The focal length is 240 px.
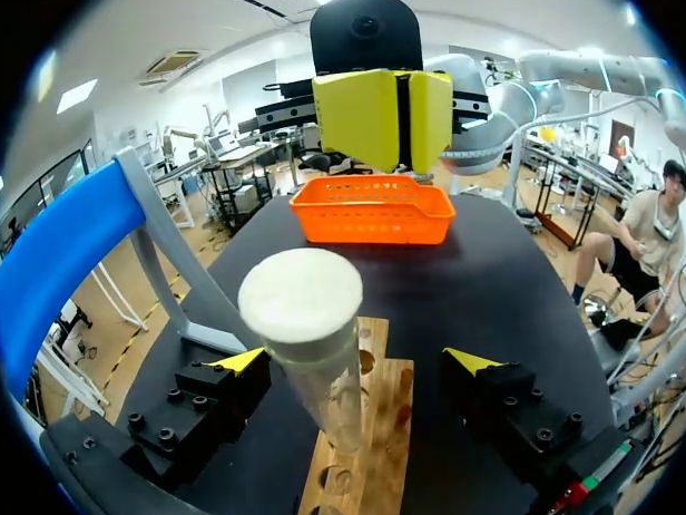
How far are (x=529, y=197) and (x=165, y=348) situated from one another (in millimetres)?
3627

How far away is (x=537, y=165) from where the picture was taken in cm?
321.3

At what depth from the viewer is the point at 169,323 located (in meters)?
0.316

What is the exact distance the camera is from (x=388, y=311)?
0.307 m

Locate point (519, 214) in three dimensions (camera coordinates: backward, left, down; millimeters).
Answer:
(-1781, -1682, -430)

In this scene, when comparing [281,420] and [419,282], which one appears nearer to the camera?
[281,420]

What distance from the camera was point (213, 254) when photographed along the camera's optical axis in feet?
6.470

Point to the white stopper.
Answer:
[300, 293]

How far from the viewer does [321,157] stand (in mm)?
1969

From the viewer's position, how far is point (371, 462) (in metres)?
0.144

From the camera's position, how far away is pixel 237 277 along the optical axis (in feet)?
1.309

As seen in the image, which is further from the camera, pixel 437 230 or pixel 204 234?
pixel 204 234

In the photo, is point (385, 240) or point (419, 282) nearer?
point (419, 282)

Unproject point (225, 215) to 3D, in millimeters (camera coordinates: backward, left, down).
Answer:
(-2077, 1143, -411)

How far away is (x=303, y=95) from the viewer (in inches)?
4.48

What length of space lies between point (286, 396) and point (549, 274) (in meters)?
0.470

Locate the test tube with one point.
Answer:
[321, 389]

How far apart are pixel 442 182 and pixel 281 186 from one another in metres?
2.193

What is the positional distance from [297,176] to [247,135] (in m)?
2.766
